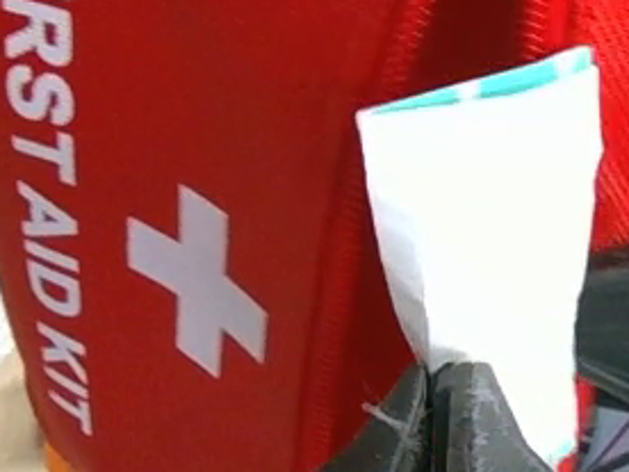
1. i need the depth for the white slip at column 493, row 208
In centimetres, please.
13.7
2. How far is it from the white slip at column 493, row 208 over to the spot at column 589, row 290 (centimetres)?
3.0
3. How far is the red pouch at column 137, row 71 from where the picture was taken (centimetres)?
16.3
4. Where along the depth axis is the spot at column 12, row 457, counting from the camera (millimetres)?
336
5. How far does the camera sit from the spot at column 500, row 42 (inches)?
4.9
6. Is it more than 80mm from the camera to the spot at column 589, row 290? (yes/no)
Yes.
